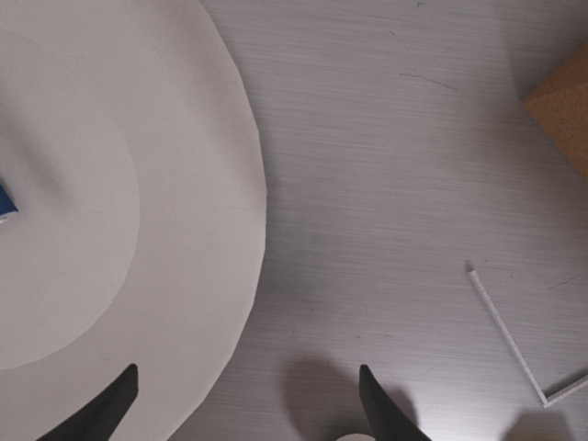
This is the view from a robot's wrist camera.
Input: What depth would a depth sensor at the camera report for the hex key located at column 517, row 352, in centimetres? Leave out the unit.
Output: 19.3
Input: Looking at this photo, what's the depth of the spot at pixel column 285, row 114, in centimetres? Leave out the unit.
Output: 18.1
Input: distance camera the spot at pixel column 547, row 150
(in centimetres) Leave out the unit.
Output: 18.6
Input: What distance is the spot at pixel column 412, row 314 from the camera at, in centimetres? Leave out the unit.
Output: 19.3
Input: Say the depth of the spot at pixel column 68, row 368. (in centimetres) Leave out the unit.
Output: 18.3
